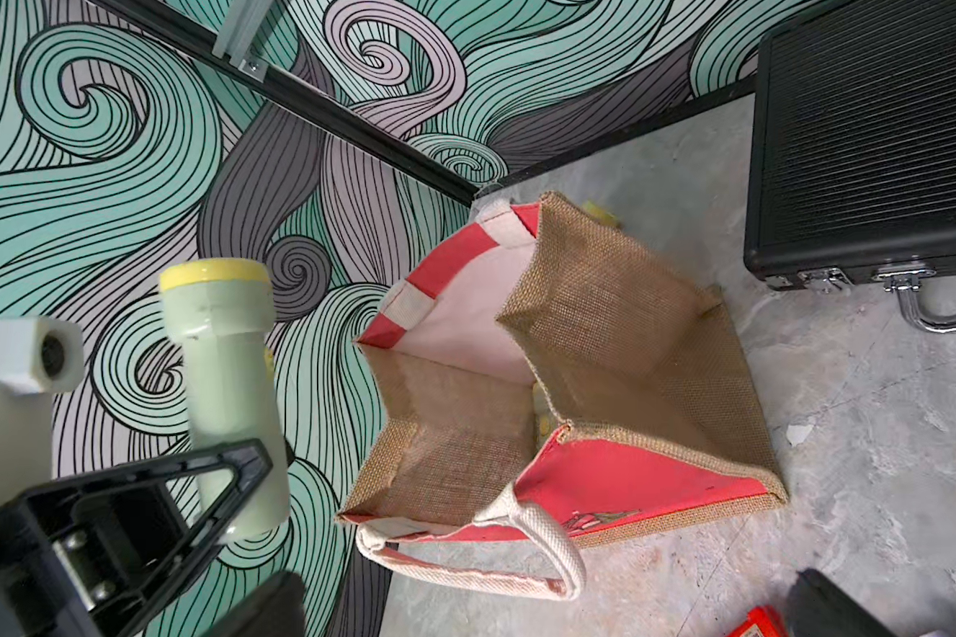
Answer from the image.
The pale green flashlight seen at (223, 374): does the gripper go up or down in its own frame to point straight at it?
Move the gripper down.
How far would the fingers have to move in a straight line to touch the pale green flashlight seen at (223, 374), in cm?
That's about 20 cm.
